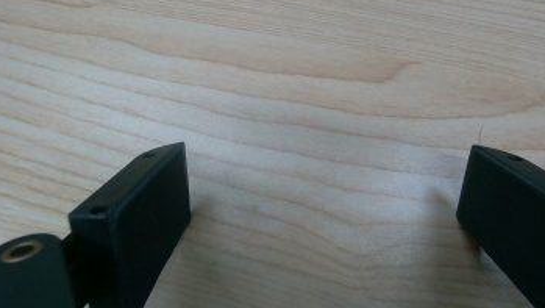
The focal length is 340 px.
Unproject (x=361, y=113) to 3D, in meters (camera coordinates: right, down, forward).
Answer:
(0.031, -0.014, 0.116)

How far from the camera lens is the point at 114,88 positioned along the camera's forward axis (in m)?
0.126

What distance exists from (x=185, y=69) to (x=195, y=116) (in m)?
0.022

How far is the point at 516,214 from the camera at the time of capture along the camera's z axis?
69mm

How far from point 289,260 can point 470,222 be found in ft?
0.165

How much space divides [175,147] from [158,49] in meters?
0.065

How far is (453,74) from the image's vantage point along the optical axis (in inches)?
4.77

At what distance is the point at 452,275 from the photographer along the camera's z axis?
0.302 ft

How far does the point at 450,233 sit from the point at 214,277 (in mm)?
69

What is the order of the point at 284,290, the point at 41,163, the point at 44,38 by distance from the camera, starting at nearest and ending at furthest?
the point at 284,290 → the point at 41,163 → the point at 44,38

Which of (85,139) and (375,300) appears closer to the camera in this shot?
(375,300)

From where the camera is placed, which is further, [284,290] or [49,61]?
[49,61]

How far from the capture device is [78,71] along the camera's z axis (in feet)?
0.429

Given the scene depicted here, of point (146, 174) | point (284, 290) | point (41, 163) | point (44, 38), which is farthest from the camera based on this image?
point (44, 38)

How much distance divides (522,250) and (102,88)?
135 millimetres

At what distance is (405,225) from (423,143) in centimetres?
2.9

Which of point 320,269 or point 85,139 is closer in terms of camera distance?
point 320,269

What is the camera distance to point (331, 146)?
0.364 ft

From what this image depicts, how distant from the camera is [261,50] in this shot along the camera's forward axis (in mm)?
130

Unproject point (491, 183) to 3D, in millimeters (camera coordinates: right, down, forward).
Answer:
(50, 7, 75)

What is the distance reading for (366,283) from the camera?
3.64 inches

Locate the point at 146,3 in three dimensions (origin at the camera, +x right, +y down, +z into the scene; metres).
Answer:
(-0.054, -0.064, 0.146)

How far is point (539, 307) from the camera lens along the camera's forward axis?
6.4 centimetres
